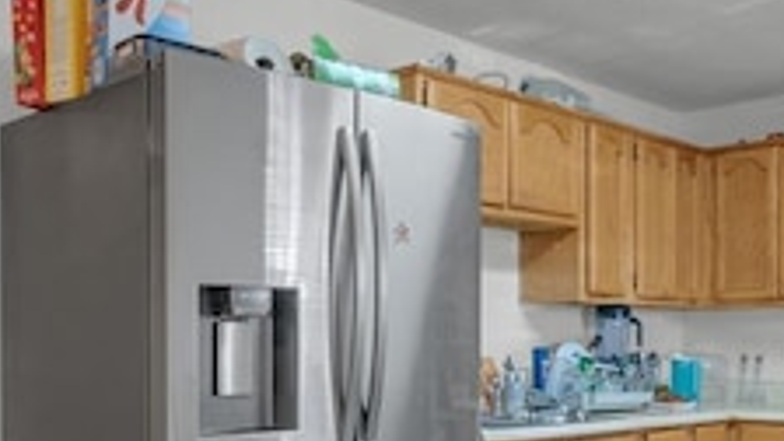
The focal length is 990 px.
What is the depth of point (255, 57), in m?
2.299
